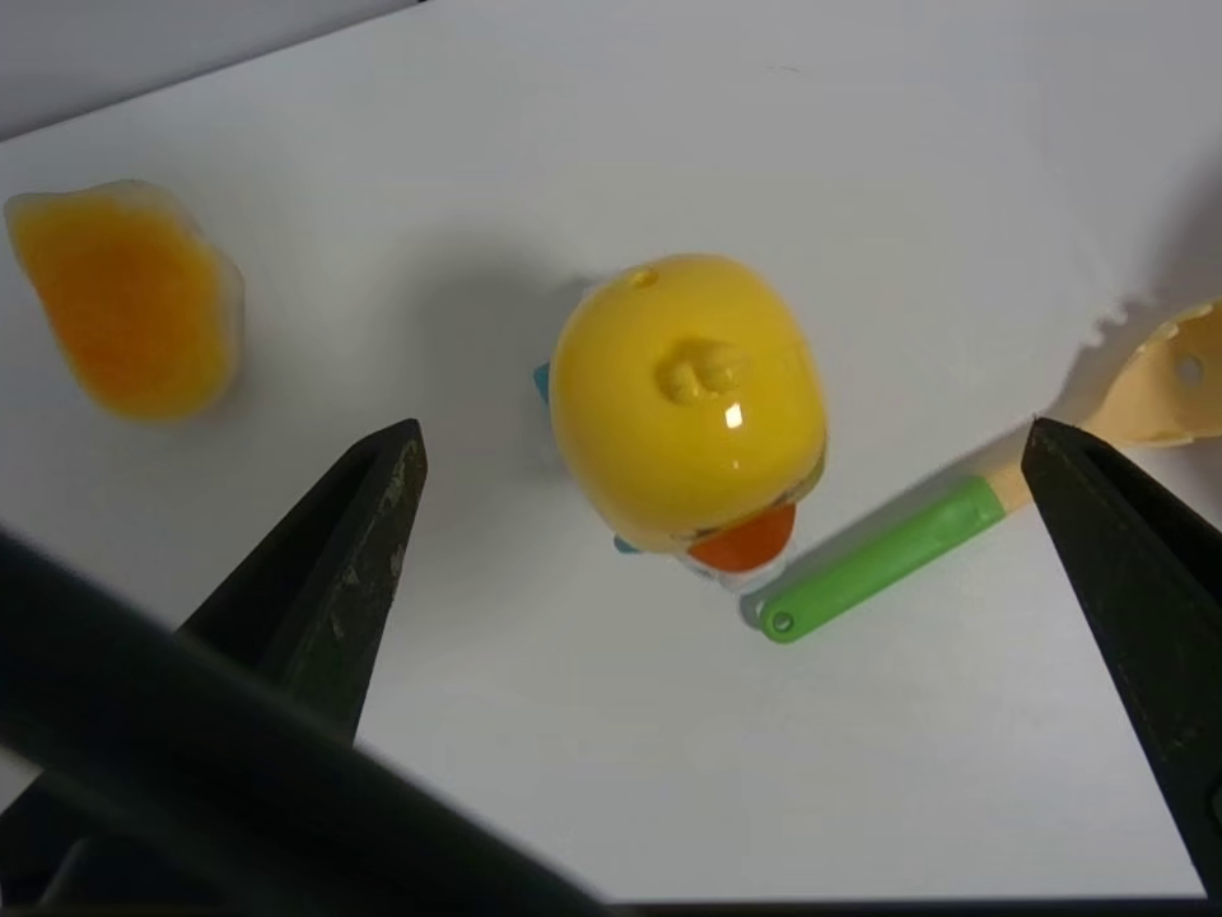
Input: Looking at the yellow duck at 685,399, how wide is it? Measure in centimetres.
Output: About 4.6 cm.
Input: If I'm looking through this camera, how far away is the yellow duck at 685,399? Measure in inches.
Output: Estimated at 5.0 in.
